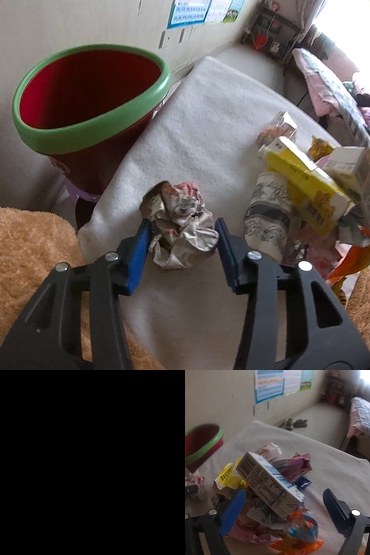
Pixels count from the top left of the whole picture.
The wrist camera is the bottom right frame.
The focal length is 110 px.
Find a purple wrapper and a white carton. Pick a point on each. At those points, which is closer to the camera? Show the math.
Purple wrapper: at (293, 466), depth ~ 20.2 cm
White carton: at (268, 482), depth ~ 14.5 cm
Depths: 14.5 < 20.2
Answer: white carton
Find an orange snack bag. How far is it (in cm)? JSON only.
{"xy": [298, 539], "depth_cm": 11.1}
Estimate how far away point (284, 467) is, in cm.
21.0
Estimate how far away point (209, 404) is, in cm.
45.3
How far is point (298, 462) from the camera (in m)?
0.198
